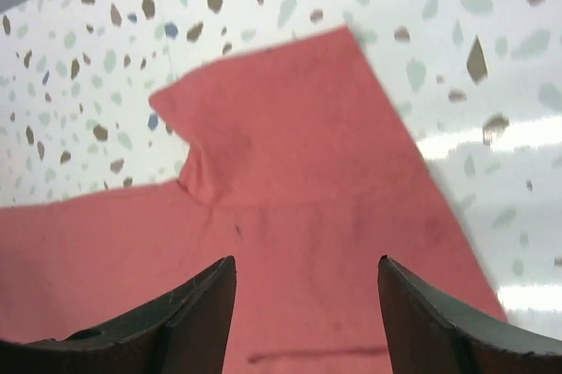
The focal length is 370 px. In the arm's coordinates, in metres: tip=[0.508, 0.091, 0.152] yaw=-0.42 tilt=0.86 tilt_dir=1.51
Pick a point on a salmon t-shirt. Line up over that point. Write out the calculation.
Salmon t-shirt: at (305, 181)
Going straight down, the gripper lands at: (379, 230)
Gap right in the picture ≈ -0.059 m
Gap up in the picture ≈ 0.036 m
Picture right, in the arm's axes = (cos(yaw), sin(yaw)) = (cos(-0.42), sin(-0.42)) = (0.913, -0.408)
Picture up, in the arm's axes = (-sin(yaw), cos(yaw)) = (0.408, 0.913)
Move = gap right × picture right + gap up × picture up = -0.059 × (0.913, -0.408) + 0.036 × (0.408, 0.913) = (-0.039, 0.057) m
Goal = tip + move = (0.508, 0.091) + (-0.039, 0.057) = (0.469, 0.148) m
Length of the move = √((-0.039)² + 0.057²) = 0.069 m
Lined up to begin with (within 0.02 m)? 0.069 ≥ 0.02, so no
